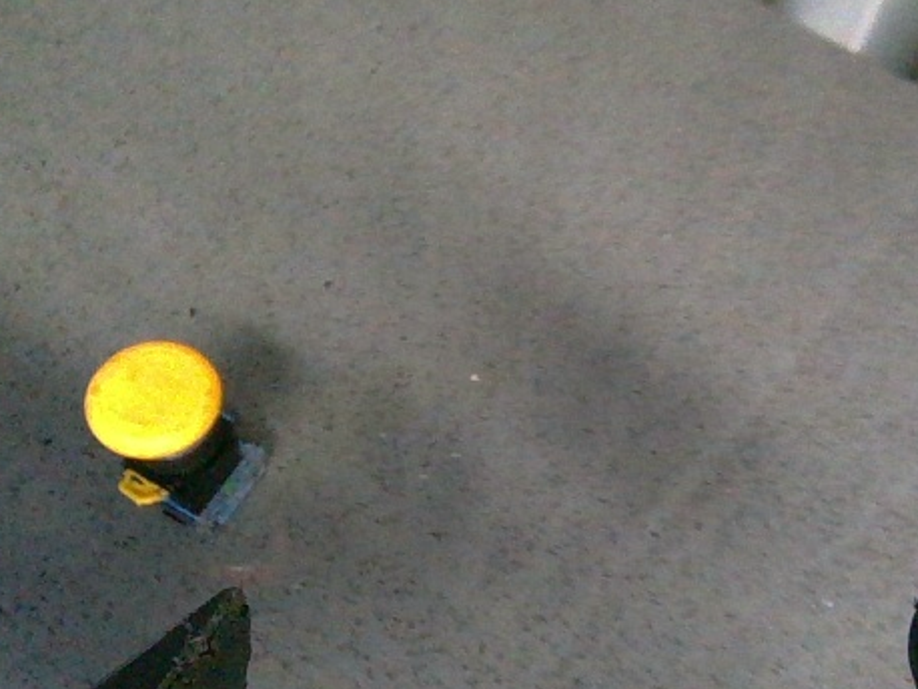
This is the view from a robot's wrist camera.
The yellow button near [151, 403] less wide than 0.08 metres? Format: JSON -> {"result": true}
